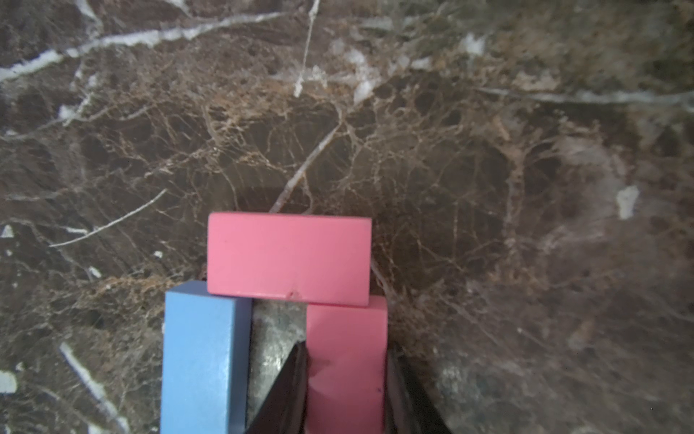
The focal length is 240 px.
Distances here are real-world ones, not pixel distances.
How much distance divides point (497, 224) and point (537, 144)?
0.102 feet

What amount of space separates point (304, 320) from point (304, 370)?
0.02m

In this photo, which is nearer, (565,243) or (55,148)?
(565,243)

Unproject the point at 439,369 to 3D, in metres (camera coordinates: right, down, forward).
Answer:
(0.038, 0.057, 0.097)

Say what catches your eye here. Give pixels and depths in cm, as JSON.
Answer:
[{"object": "pink block", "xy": [346, 391], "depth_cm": 8.6}]

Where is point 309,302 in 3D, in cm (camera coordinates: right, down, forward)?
(-1.3, 2.9, 8.8)

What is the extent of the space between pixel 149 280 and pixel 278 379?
0.08 meters

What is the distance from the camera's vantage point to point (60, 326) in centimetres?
11.7

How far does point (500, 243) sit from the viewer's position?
9.3 centimetres

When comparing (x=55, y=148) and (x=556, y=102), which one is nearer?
(x=556, y=102)

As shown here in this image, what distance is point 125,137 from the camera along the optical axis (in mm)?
110

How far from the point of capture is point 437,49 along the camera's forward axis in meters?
0.09

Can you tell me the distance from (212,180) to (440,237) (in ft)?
0.32

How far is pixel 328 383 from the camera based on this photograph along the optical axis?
8.6 centimetres

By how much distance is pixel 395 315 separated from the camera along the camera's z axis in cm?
9.8

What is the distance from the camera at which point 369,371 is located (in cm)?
8.4

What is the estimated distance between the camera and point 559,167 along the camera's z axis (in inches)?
3.54
